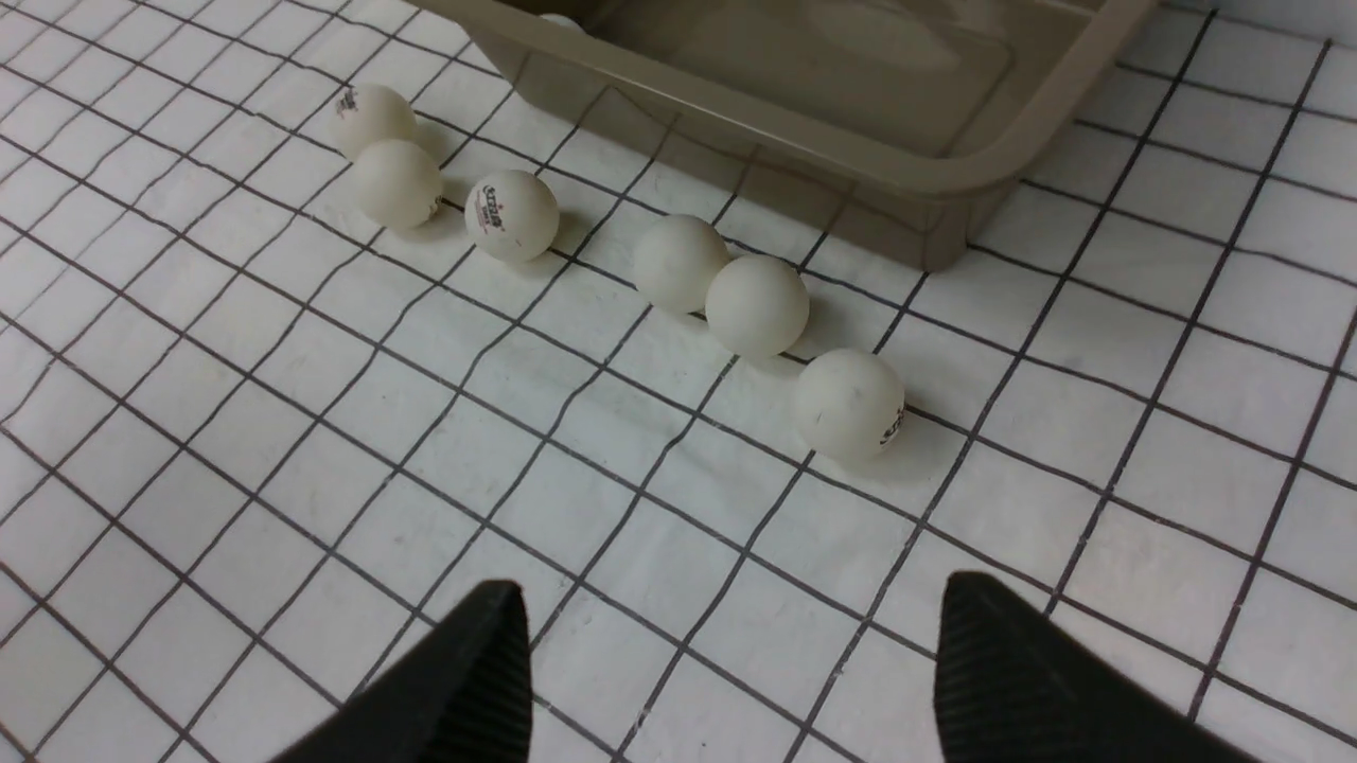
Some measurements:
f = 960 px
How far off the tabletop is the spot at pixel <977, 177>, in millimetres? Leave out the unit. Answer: 91
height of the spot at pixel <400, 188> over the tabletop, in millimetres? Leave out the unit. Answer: 17
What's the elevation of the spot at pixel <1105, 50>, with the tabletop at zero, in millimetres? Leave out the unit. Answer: 91
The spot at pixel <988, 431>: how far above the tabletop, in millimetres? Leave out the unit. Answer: 0
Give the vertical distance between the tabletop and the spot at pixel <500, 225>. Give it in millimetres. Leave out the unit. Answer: 18
